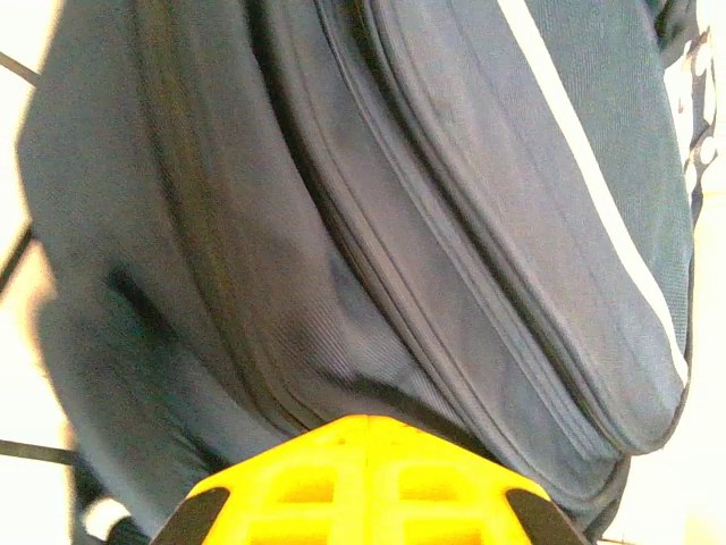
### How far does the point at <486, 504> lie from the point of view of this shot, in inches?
2.4 in.

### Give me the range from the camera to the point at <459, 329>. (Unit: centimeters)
13.8 cm.

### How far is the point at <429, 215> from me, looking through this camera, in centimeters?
12.9 cm.

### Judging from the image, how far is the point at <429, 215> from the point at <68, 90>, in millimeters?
104 mm.

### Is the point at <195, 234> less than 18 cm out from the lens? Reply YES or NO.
YES.

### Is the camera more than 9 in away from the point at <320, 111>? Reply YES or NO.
NO.

